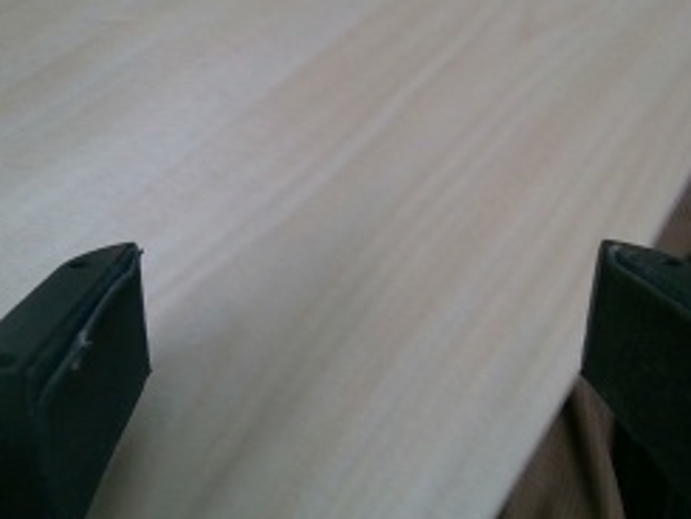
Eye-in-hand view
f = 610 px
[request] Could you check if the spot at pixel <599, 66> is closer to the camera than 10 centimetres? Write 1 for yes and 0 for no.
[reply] 0
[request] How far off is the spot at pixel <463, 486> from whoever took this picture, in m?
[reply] I'd estimate 0.142 metres.
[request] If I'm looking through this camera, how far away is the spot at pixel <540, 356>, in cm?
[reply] I'd estimate 16.2 centimetres.
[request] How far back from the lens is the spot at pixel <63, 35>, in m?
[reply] Around 0.142 metres.
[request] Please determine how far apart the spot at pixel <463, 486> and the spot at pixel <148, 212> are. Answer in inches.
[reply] The distance is about 3.7 inches.
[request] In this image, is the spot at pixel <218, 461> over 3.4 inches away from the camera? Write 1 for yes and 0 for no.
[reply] 1
